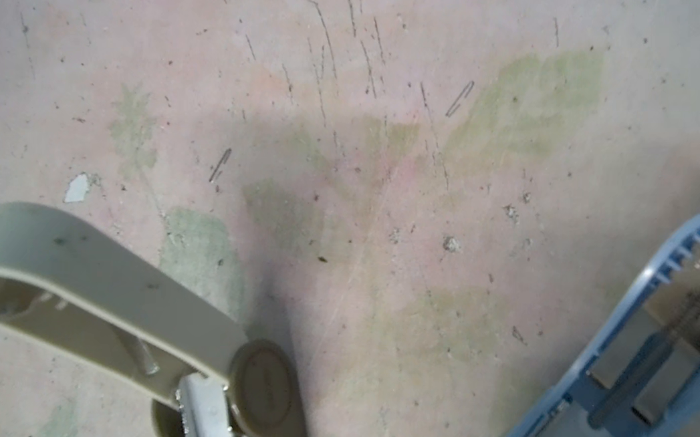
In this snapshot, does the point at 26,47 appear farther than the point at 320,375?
Yes

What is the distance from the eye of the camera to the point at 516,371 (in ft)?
0.376

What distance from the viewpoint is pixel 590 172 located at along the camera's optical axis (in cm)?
11.4

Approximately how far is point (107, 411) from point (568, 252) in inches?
6.41

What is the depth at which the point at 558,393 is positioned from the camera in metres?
0.096

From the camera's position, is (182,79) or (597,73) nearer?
(597,73)

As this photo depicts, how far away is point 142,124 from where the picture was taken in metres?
0.193

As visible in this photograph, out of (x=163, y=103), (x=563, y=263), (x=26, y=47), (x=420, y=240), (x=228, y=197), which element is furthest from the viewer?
(x=26, y=47)

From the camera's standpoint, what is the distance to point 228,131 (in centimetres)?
17.4

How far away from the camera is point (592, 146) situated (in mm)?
115

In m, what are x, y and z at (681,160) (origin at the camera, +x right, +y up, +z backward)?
(0.087, 0.015, -0.103)

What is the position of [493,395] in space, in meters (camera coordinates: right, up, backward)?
(0.039, -0.046, -0.117)

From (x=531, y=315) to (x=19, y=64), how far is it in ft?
0.737

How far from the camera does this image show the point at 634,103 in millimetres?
112

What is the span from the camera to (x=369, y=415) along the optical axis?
0.435 feet

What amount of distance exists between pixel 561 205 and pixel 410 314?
5.3 cm

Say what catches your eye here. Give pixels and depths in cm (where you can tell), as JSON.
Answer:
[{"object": "beige stapler", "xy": [243, 423], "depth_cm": 12.4}, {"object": "blue stapler", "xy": [681, 333]}]

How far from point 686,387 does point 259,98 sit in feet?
0.504
